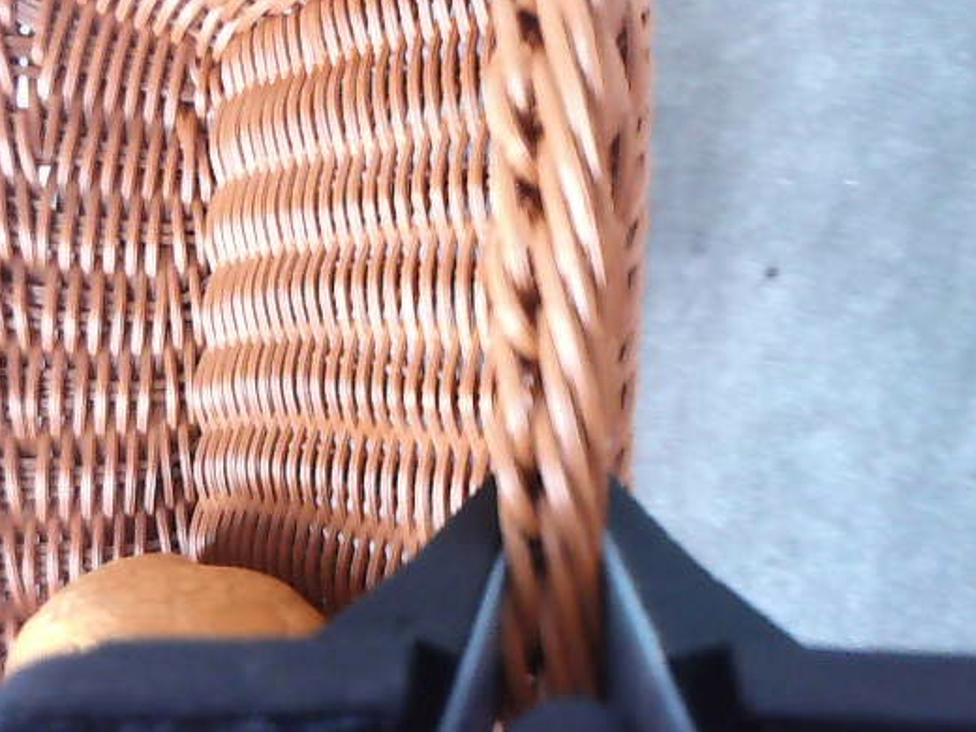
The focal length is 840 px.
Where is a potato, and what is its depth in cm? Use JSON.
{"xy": [162, 607], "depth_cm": 16.9}
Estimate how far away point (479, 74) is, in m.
0.185
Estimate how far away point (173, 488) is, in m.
0.225
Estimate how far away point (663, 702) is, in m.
0.074
